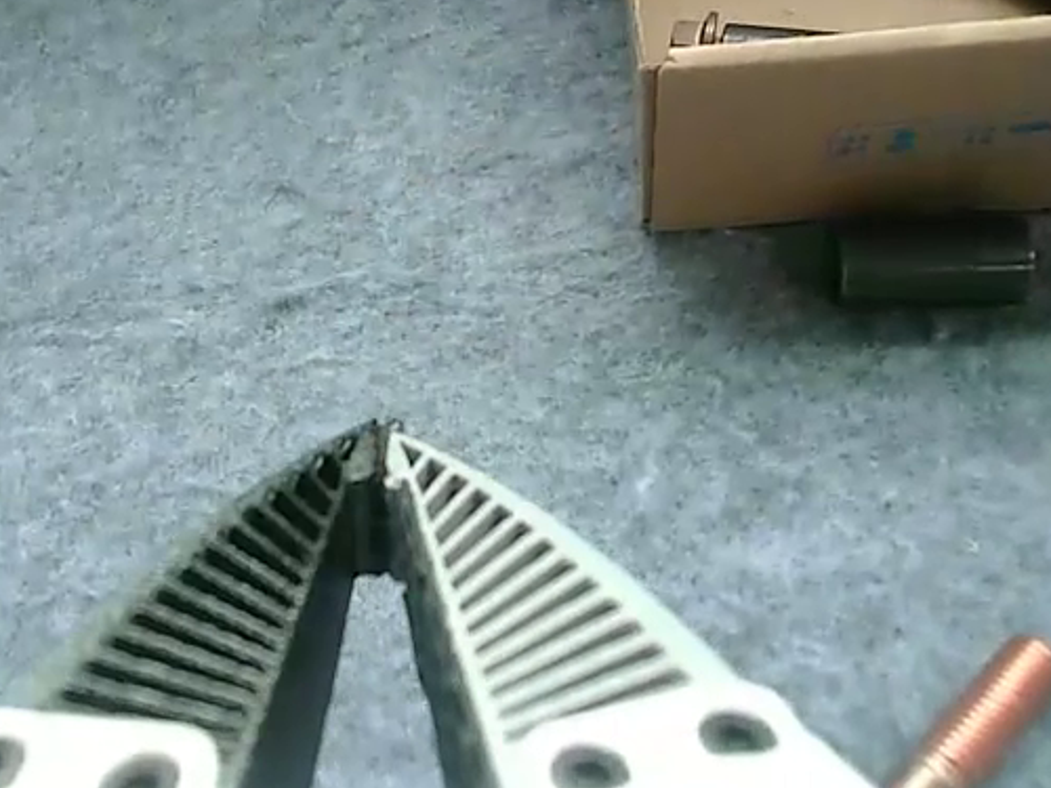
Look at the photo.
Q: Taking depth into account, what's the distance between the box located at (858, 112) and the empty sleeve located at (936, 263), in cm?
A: About 3.2 centimetres
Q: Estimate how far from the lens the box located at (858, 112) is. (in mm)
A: About 176 millimetres
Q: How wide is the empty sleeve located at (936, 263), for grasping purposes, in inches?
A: About 0.7 inches
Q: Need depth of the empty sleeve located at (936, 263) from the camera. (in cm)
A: About 17.9 centimetres
